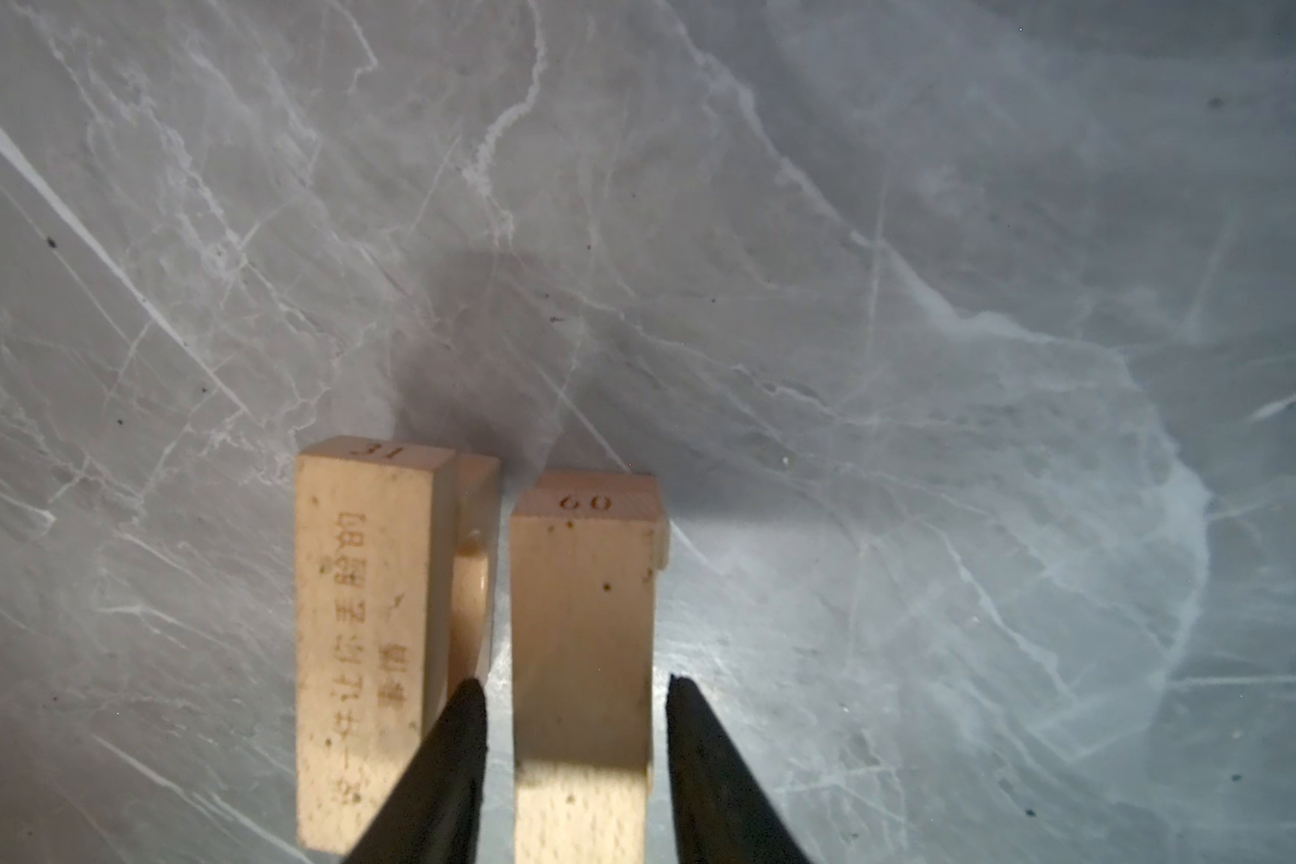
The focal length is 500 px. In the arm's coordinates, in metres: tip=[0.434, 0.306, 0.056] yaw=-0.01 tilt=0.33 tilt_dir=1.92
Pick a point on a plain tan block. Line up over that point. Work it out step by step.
Plain tan block: pixel (590, 520)
Spot straight below the gripper: (571, 705)
Offset right in the image ≈ 0.004 m
Offset up in the image ≈ 0.036 m
Image right, in the arm's axes = (cos(yaw), sin(yaw)) = (cos(-0.01), sin(-0.01)) = (1.000, -0.010)
Image up, in the arm's axes = (-sin(yaw), cos(yaw)) = (0.010, 1.000)
Move = offset right * image right + offset up * image up = 0.004 * (1.000, -0.010) + 0.036 * (0.010, 1.000) = (0.004, 0.036) m
Target = tip + move = (0.434, 0.306) + (0.004, 0.036) = (0.438, 0.342) m
Distance to move = sqrt(0.004^2 + 0.036^2) = 0.036 m
Lined up before moving (within 0.02 m)? 0.036 >= 0.02, so no
